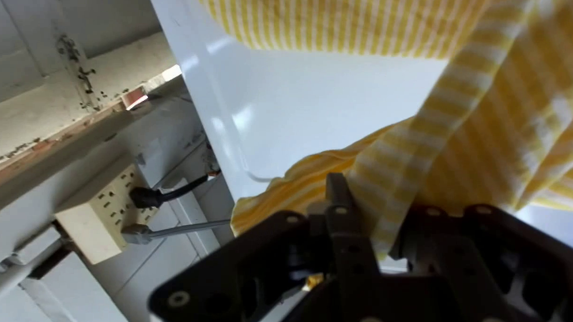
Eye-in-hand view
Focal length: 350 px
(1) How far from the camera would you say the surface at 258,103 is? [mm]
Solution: Approx. 359 millimetres.
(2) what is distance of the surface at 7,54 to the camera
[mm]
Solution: Approx. 483 millimetres.
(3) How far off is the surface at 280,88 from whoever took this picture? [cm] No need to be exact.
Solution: Approx. 34 centimetres.
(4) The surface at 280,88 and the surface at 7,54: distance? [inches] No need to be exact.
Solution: Approx. 17 inches.
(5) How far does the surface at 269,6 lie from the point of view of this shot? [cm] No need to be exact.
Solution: Approx. 25 centimetres.
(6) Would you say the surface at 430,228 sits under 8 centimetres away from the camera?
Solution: Nope.
